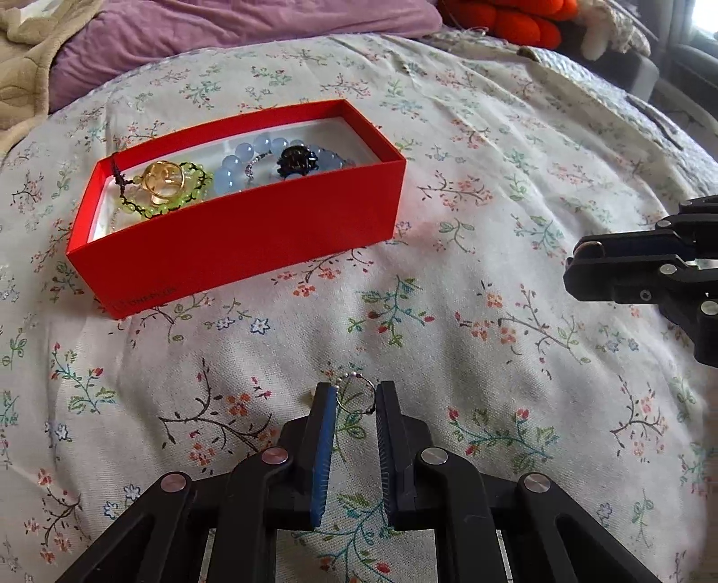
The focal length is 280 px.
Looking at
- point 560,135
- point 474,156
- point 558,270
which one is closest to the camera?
point 558,270

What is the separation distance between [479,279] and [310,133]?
14.4 centimetres

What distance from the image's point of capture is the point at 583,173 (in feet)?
0.86

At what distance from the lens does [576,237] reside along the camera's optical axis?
20.9 cm

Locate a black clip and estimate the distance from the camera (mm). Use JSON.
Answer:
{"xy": [296, 161], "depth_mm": 167}

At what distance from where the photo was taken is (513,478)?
0.12 m

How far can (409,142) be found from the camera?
0.27 m

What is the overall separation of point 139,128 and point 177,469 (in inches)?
12.53

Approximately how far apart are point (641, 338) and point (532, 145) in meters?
0.23

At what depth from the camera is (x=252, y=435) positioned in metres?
0.13

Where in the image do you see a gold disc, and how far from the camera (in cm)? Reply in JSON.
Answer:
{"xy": [164, 186], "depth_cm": 16.1}

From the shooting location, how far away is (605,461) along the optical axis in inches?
4.43

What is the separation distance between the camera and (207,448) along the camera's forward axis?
121 millimetres

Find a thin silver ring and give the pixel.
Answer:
[355,394]

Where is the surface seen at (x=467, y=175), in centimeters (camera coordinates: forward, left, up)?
(24.1, -8.6, 10.1)

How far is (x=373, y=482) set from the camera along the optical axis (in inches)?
4.74

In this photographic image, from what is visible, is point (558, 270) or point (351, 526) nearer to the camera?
point (351, 526)

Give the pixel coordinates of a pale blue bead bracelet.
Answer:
(244, 163)

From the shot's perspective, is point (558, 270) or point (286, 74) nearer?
point (558, 270)

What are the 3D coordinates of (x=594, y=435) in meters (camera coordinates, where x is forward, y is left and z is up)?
(0.122, -0.115, -0.066)

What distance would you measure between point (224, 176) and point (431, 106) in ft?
0.83

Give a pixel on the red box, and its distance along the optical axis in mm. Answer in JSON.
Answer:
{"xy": [242, 251], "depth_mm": 161}
